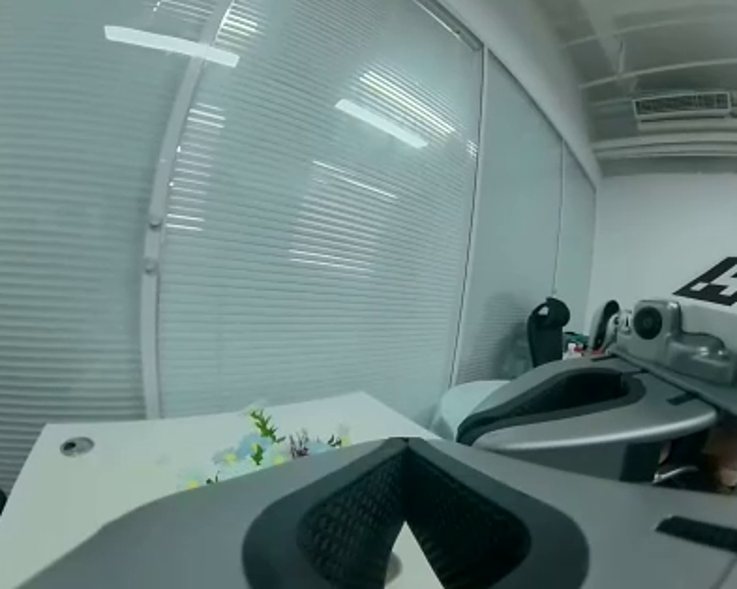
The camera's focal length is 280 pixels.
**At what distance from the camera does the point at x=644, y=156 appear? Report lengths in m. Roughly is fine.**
1.88 m

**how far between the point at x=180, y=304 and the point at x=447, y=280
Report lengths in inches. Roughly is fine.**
37 in

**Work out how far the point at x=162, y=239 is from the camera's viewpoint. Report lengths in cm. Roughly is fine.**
59 cm

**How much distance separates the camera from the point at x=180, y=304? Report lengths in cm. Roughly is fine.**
64 cm

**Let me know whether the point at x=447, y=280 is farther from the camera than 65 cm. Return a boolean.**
true

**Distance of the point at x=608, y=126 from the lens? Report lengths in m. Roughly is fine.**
2.09 m

